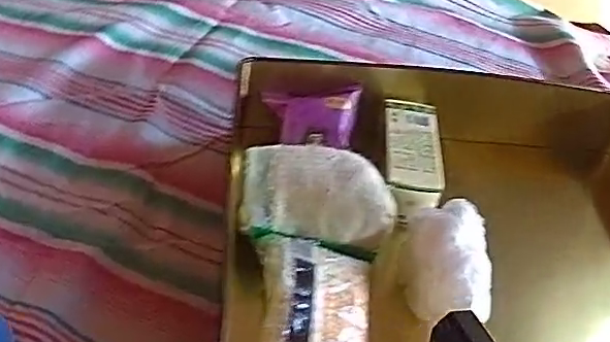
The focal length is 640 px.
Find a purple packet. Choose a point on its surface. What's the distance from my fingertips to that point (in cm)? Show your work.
Where the fingertips would meet: pixel (217, 308), depth ≈ 13.1 cm
Purple packet: pixel (323, 116), depth ≈ 35.3 cm
Forward = object depth − fingertip depth = 35.3 − 13.1 = 22.2 cm
Right of the fingertips ≈ 5.9 cm
Down from the fingertips ≈ -5.0 cm
Straight-line distance = √(forward² + right² + down²) = √(22.2² + 5.9² + (-5.0)²) = 23.5 cm
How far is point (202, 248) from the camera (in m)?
0.318
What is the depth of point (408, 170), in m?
0.327
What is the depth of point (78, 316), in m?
0.280
